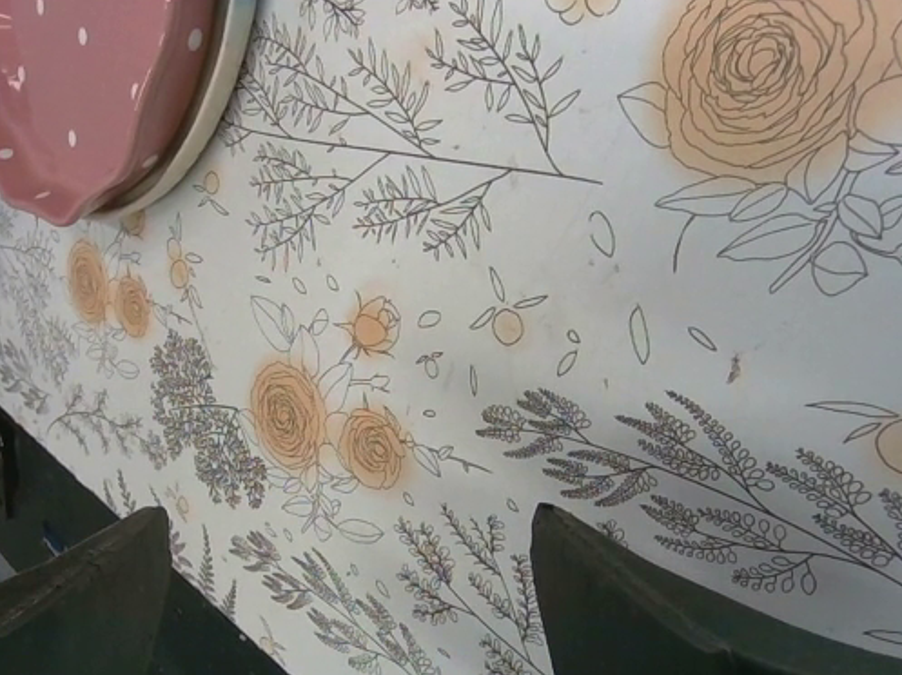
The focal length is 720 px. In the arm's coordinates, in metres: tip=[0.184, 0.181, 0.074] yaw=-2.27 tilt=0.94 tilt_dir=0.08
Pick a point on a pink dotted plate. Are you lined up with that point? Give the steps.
Pink dotted plate: pixel (75, 78)
Where the gripper would land if lowered vertically: (513, 459)
Error right in the picture: about -0.185 m
Error up in the picture: about 0.117 m
Picture right, in the arm's axes = (cos(yaw), sin(yaw)) = (cos(-2.27), sin(-2.27)) = (-0.644, -0.765)
Picture up, in the arm's axes = (-sin(yaw), cos(yaw)) = (0.765, -0.644)
Move = error right * picture right + error up * picture up = -0.185 * (-0.644, -0.765) + 0.117 * (0.765, -0.644) = (0.209, 0.066) m
New position = tip + move = (0.184, 0.181) + (0.209, 0.066) = (0.393, 0.247) m
Length of the move = sqrt(0.209^2 + 0.066^2) = 0.219 m
Lined up (within 0.02 m)? 0.219 >= 0.02, so no
